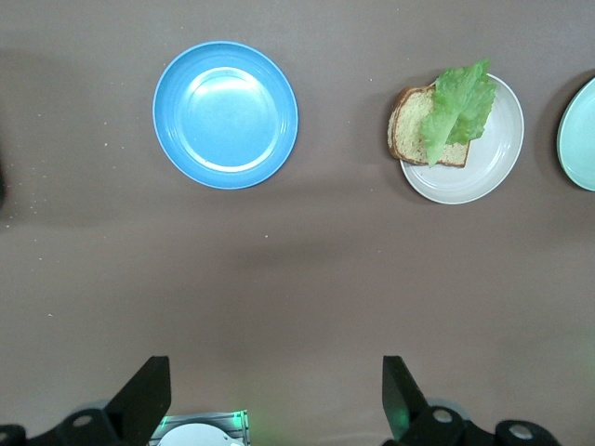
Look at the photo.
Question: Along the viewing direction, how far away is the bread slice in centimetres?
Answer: 49.3

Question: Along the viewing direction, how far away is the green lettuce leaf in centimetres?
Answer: 49.1

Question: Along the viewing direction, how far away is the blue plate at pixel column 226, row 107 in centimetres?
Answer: 51.1

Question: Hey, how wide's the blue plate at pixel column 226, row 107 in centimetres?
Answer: 19.9

